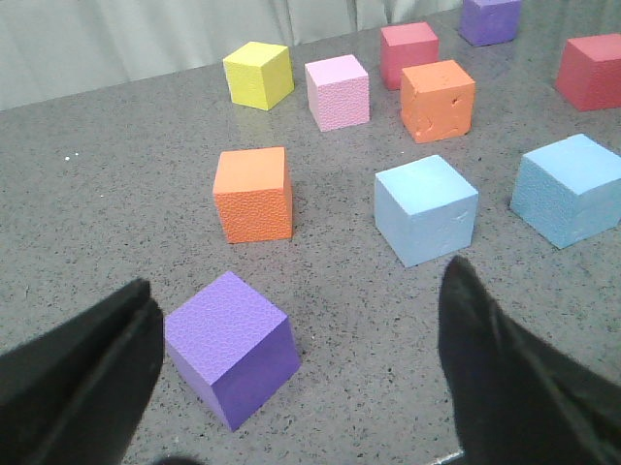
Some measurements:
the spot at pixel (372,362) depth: 12.9 inches
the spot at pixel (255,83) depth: 23.1 inches
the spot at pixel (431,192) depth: 14.5 inches
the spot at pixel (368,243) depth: 16.3 inches
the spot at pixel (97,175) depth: 21.0 inches
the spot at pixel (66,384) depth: 2.9 inches
